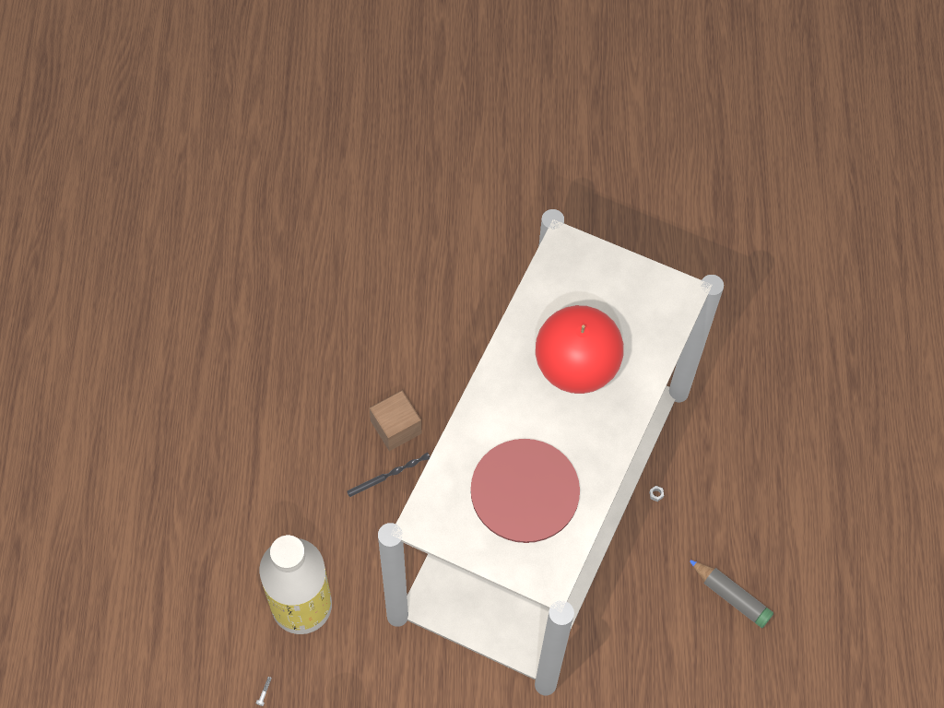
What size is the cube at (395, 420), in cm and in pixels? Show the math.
Actual size ≈ 4.7 cm
Edges: (384, 399), (406, 440)
Size in pixels = √((406 − 384)² + (440 − 399)²) = 47 px
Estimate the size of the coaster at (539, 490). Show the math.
Actual size ≈ 9.2 cm
Edges: (470, 490), (579, 490)
Size in pixels = 579 − 470 = 109 px
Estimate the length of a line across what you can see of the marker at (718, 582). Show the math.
Actual size ≈ 9.3 cm
Edges: (691, 561), (768, 621)
Size in pixels = √((768 − 691)² + (621 − 561)²) = 98 px
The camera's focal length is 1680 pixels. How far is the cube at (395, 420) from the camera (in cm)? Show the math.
Distance from the camera = focal length × actual size / size in pixels = 1680 × 4.7 / 47 = 168.0 cm
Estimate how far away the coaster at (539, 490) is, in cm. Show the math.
Distance from the camera = focal length × actual size / size in pixels = 1680 × 9.2 / 109 = 141.8 cm
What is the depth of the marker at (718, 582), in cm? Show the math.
Distance from the camera = focal length × actual size / size in pixels = 1680 × 9.3 / 98 = 159.4 cm
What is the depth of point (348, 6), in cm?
191.7
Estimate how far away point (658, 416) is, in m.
1.702
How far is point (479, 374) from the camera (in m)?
1.459
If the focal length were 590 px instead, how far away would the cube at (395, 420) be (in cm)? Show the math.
Distance from the camera = focal length × actual size / size in pixels = 590 × 4.7 / 47 = 59.0 cm
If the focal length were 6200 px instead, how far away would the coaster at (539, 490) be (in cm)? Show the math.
Distance from the camera = focal length × actual size / size in pixels = 6200 × 9.2 / 109 = 523.3 cm
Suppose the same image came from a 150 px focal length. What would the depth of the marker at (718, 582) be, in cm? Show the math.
Distance from the camera = focal length × actual size / size in pixels = 150 × 9.3 / 98 = 14.2 cm
